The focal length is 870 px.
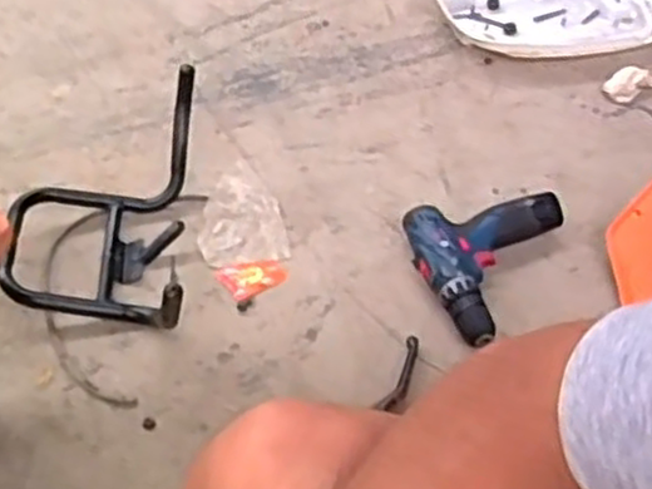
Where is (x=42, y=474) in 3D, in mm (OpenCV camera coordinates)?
(-263, 213, 810)

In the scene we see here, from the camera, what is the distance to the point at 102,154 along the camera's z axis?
1087 millimetres

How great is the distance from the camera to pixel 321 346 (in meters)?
0.92

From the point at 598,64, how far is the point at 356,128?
0.37m

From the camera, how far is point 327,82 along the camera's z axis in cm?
118.5

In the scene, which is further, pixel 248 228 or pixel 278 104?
pixel 278 104

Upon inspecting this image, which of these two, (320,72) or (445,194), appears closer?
(445,194)

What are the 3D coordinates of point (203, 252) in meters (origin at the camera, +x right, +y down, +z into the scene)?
(-0.138, 0.009, 0.988)

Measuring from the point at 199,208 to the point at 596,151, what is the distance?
507 mm

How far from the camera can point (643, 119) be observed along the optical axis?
1.16 metres

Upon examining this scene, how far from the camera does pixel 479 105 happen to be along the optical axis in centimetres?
116.2

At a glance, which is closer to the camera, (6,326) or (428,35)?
(6,326)

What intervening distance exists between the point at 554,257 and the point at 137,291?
0.47 meters

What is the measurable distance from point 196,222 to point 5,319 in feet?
0.78

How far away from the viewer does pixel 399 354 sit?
90.3 cm

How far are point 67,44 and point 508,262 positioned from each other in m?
0.68

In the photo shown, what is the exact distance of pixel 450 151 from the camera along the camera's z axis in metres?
1.11

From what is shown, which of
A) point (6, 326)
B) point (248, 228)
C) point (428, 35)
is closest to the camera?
point (6, 326)

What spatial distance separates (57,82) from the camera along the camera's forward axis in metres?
1.17

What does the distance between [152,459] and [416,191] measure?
1.487ft

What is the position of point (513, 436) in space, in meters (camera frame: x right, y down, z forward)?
(0.062, 0.064, 0.289)

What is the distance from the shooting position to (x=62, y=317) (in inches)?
36.26

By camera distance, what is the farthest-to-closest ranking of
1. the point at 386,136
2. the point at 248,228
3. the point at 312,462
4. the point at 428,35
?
the point at 428,35
the point at 386,136
the point at 248,228
the point at 312,462
